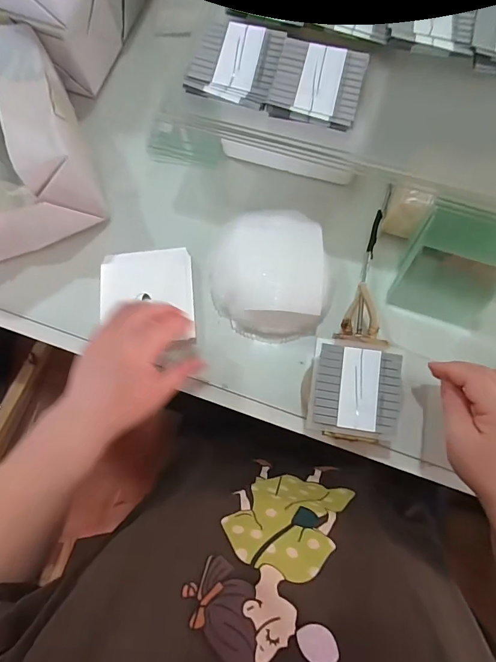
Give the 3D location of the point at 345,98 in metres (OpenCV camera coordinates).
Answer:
(0.089, -0.213, 0.359)

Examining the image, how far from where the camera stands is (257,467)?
43.3 centimetres

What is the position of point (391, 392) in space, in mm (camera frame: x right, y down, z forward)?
(138, 59, 375)

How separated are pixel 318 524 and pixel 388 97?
40.3 centimetres

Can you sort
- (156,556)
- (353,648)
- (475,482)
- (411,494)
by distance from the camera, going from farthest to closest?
(411,494), (475,482), (156,556), (353,648)

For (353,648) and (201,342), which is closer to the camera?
(353,648)

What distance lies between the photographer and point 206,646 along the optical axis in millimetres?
215

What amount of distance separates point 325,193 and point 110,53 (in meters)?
0.36

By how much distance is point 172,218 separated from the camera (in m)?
0.49

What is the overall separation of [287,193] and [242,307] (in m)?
0.18

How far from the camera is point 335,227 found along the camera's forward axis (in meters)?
0.47

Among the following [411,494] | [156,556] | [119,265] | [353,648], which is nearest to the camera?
[353,648]

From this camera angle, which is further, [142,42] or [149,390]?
[142,42]

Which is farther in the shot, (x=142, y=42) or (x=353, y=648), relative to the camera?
(x=142, y=42)

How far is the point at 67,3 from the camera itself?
43.2 centimetres

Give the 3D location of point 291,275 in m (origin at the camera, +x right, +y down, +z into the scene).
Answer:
(0.047, -0.059, 0.419)

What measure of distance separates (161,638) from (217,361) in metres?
0.26

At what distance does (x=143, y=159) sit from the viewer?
1.674ft

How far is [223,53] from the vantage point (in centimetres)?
37.3

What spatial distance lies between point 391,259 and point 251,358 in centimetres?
20.2

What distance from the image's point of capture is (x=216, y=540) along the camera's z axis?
0.27 meters

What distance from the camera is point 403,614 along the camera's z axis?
0.800 feet

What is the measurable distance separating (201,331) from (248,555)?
0.24 meters
